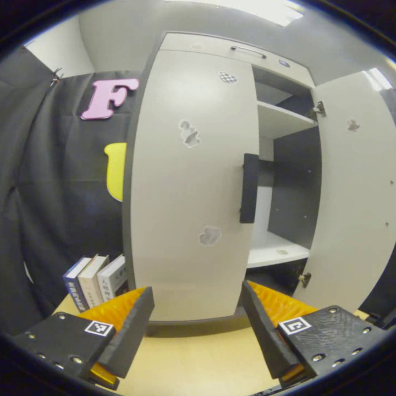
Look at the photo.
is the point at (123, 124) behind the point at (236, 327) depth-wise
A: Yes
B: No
A
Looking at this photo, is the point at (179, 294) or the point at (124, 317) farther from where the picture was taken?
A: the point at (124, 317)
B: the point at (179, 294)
B
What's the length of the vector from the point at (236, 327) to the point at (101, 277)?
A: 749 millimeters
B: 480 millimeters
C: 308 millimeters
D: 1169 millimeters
B
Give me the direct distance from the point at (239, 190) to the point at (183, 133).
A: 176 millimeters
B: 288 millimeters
A
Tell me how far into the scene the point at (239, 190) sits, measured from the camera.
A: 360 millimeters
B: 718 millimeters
A
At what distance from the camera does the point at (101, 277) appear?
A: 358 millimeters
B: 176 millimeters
A
